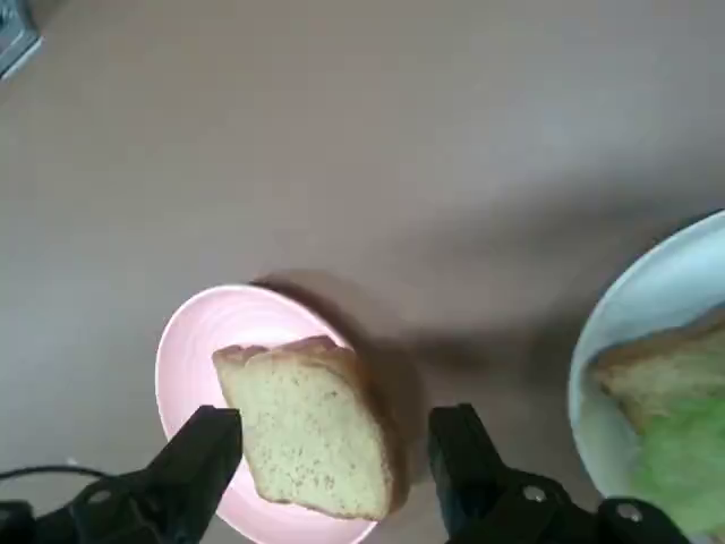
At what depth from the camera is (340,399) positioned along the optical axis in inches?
9.22

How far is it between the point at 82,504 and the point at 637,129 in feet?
0.78

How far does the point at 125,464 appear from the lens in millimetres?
430

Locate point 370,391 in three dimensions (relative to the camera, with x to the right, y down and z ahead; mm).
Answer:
(3, 61, 233)

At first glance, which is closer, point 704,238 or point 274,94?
point 704,238

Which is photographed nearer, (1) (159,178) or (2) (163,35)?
(2) (163,35)

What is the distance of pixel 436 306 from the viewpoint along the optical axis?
0.25m

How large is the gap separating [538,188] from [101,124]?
33.3cm

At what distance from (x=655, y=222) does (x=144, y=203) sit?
341 mm

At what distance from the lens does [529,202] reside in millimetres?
221

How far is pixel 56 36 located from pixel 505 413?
0.44 meters

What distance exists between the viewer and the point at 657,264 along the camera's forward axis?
0.631 feet

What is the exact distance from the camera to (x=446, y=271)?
0.25 metres

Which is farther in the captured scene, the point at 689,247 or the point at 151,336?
the point at 151,336

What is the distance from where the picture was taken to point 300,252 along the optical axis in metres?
0.29

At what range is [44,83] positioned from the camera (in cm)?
36.7

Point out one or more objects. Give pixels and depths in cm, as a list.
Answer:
- pink plate (187,350): 32.6 cm
- tan toast slice (312,425): 25.6 cm
- white plate (646,317): 20.1 cm

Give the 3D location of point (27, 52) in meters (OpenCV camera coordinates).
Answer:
(-0.286, -0.189, 0.368)
